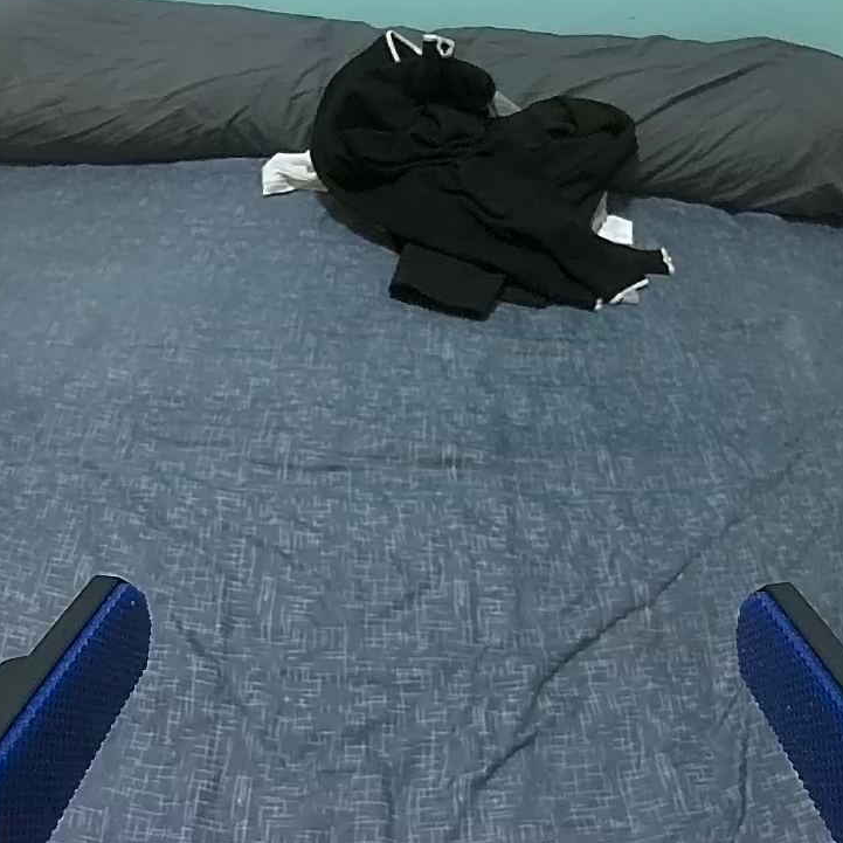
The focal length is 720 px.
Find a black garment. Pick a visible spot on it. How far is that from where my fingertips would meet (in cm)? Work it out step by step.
Where the fingertips would meet: pixel (437, 560), depth ≈ 13.1 cm
Black garment: pixel (481, 197), depth ≈ 90.5 cm
Ahead = object depth - fingertip depth = 90.5 - 13.1 = 77.4 cm
Right of the fingertips ≈ 5.4 cm
Down from the fingertips ≈ -25.9 cm
Total distance = √(ahead² + right² + down²) = √(77.4² + 5.4² + (-25.9)²) = 81.8 cm
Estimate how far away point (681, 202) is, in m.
1.13
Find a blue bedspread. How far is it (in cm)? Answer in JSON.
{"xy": [441, 793], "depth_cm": 39.7}
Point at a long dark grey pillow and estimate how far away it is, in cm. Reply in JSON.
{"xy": [52, 70], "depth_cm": 92.3}
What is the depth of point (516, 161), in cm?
94.3
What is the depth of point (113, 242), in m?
0.84
